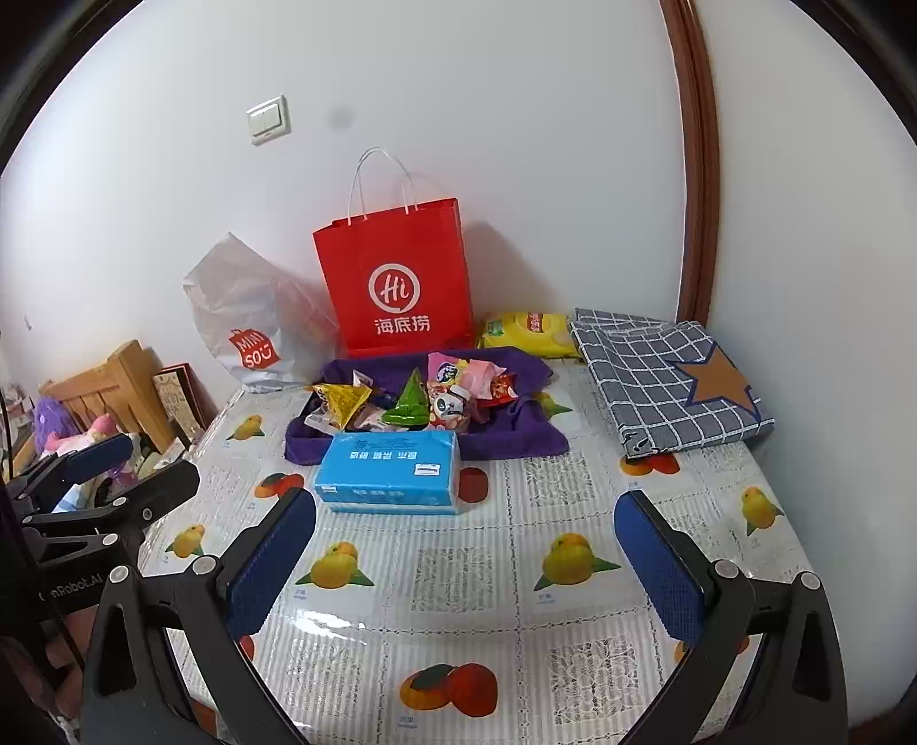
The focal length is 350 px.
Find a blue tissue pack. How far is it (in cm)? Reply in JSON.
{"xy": [367, 471], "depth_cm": 35.9}
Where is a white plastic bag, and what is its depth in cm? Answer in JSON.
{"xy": [259, 321], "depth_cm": 50.7}
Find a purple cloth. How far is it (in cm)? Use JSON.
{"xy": [517, 430], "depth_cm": 41.6}
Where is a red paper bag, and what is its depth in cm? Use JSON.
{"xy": [396, 273], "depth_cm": 51.3}
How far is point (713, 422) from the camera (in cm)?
38.6
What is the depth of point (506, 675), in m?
0.224
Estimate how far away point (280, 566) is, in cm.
8.0
